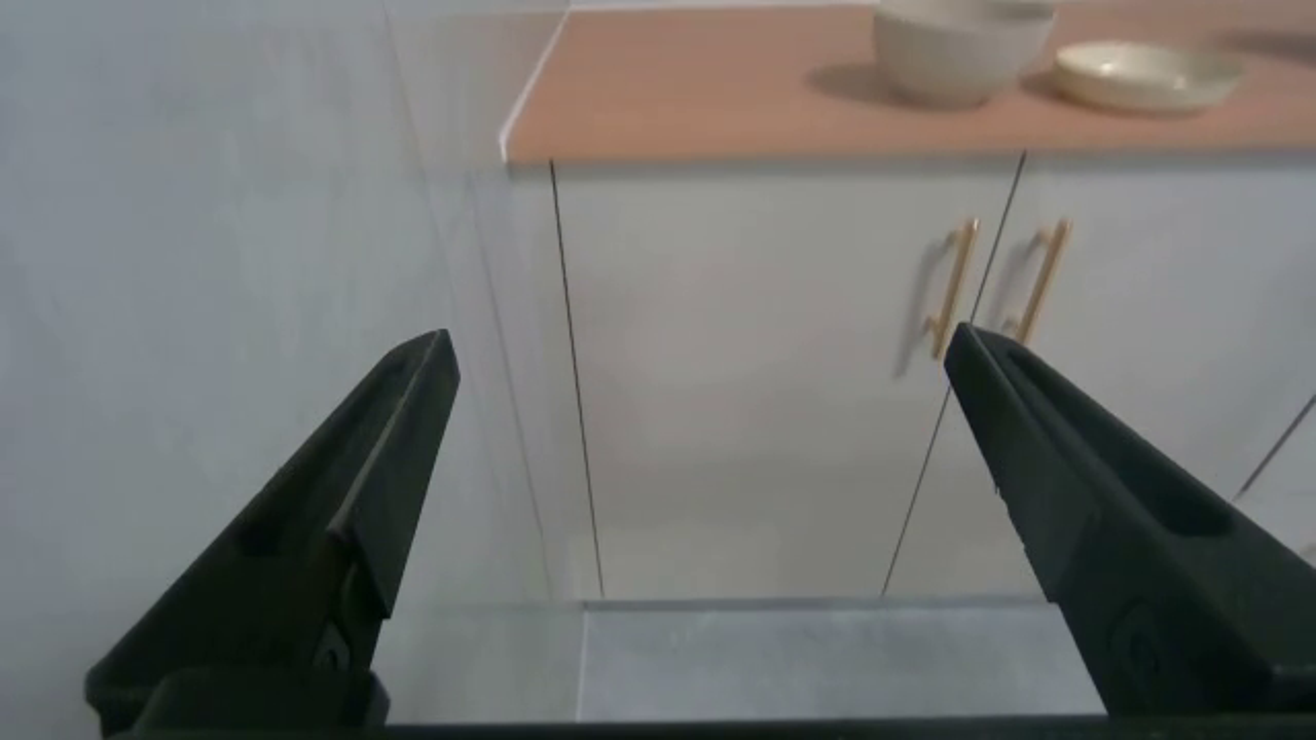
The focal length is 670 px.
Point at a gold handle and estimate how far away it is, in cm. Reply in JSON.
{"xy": [961, 239], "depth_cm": 56.9}
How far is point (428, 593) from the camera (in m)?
0.356
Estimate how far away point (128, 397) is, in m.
0.157
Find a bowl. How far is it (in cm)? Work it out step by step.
Pixel: (957, 48)
Edge pixels: (876, 53), (1037, 53)
Size in pixels = 1037 - 876 = 161 px
Actual size: about 12.0 cm
Distance from the camera = focal length * actual size / size in pixels = 670 * 12.0 / 161 = 49.9 cm
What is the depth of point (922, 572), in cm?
89.4
